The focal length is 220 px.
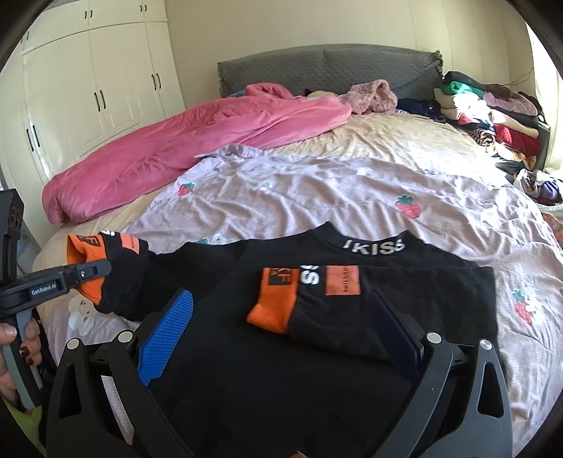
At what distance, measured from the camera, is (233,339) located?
0.216m

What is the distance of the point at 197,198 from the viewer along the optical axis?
0.505m

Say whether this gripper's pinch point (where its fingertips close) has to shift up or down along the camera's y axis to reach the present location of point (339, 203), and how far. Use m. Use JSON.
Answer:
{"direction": "up", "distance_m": 0.088}

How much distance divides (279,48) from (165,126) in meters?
1.506

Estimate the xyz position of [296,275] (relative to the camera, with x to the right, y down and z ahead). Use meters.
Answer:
(0.022, 0.056, 0.269)

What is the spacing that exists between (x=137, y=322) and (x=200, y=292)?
0.372 feet

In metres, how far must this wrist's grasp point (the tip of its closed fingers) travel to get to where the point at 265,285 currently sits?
0.142

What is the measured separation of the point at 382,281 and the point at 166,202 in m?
0.543

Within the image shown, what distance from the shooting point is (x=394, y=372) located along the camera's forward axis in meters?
0.162

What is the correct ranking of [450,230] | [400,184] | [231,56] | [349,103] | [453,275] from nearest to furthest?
[453,275], [450,230], [400,184], [349,103], [231,56]

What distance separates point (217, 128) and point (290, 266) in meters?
0.689

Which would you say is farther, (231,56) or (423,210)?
(231,56)

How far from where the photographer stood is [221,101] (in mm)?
966

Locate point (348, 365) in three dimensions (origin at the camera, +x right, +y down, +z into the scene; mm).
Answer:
(70, 135, 179)

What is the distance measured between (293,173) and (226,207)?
17.0cm

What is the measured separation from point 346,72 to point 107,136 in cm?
228.6

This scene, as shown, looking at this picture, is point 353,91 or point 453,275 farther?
point 353,91

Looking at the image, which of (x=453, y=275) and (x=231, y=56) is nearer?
(x=453, y=275)

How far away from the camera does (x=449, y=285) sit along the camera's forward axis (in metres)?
0.211

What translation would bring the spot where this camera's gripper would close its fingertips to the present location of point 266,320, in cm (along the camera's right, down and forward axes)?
(-1.6, 6.1, 9.6)

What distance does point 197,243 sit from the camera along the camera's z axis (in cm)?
33.2

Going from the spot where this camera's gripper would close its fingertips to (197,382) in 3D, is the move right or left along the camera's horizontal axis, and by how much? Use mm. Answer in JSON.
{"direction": "left", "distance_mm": 87}

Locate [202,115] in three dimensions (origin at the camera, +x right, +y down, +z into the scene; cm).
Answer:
(-41.4, -62.6, 98.8)

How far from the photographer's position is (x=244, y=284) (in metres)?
0.279

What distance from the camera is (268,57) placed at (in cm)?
155.0

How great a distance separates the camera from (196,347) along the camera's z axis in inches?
8.09

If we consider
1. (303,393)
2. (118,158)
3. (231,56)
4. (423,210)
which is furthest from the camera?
(231,56)
